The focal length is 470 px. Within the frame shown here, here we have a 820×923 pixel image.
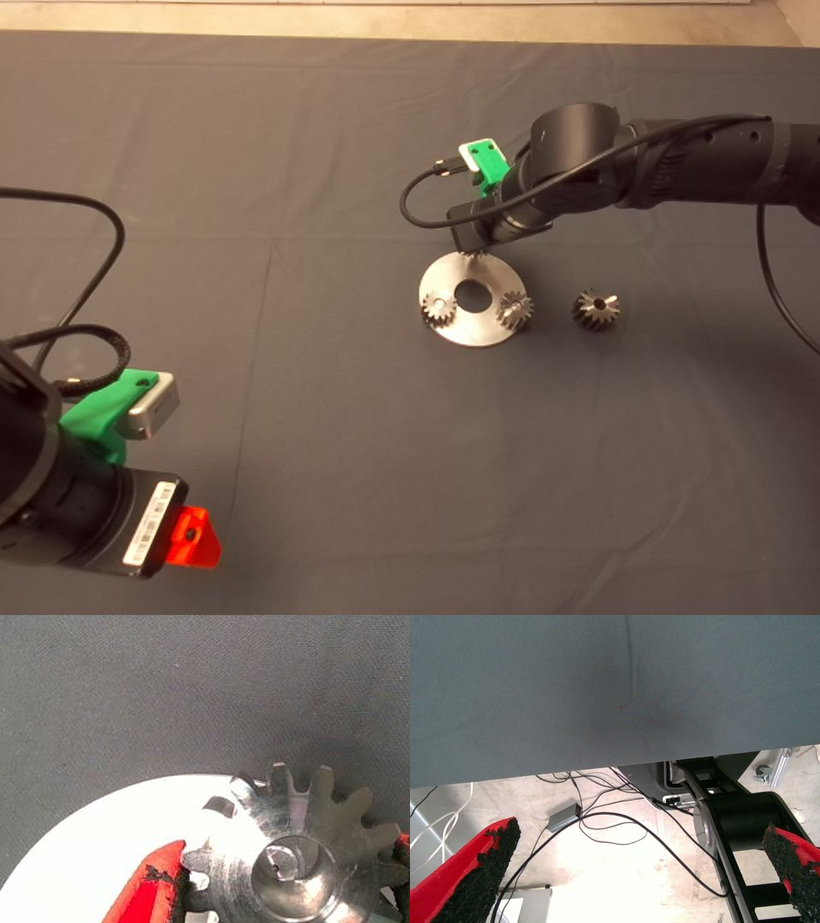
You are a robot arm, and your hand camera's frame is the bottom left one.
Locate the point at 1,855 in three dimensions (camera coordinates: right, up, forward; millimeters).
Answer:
(-61, -26, 152)

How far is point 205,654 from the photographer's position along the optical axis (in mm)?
140

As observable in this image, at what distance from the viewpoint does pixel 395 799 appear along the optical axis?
0.461 feet

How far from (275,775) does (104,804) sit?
70 mm

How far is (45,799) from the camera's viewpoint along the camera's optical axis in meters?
0.148

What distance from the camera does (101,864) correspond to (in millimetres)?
143

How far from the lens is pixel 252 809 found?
0.280ft

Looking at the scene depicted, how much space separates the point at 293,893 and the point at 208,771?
66mm

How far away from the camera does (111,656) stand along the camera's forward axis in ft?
0.463

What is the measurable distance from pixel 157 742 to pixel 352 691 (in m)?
0.061

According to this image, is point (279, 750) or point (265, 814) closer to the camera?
point (265, 814)

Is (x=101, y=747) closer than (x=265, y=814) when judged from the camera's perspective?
No

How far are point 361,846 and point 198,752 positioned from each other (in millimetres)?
69

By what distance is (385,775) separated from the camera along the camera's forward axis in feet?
0.460

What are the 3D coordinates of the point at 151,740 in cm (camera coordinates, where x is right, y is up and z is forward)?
(-1.6, 0.9, 14.3)

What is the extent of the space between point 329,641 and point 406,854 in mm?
75

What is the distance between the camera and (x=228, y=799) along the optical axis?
9.0 cm

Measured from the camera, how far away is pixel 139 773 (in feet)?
0.476

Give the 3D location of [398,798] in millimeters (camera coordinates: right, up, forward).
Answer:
(60, -9, 141)

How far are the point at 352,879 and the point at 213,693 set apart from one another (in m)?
0.076
